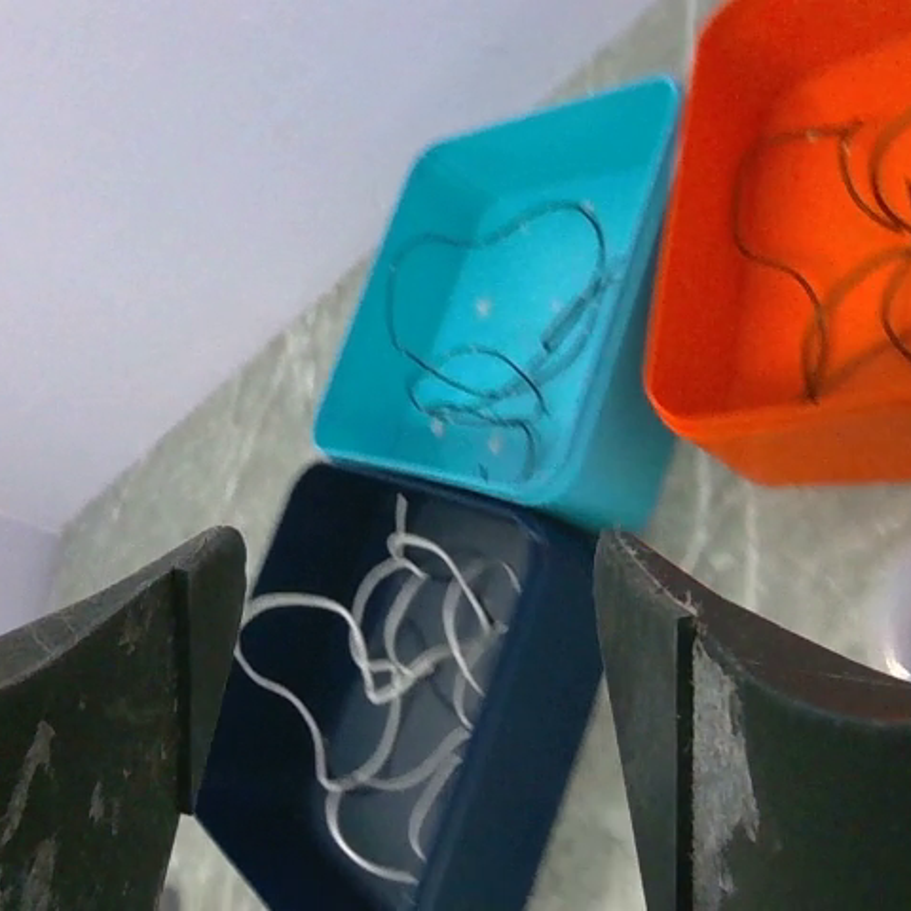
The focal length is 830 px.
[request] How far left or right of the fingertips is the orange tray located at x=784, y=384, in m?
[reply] 0.130m to the right.
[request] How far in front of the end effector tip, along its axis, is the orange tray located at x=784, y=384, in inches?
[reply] 5.3in.
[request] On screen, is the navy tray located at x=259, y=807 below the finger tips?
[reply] Yep.
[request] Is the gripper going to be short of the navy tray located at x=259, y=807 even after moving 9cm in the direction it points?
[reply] Nope.
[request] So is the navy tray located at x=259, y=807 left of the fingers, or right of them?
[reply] Left.
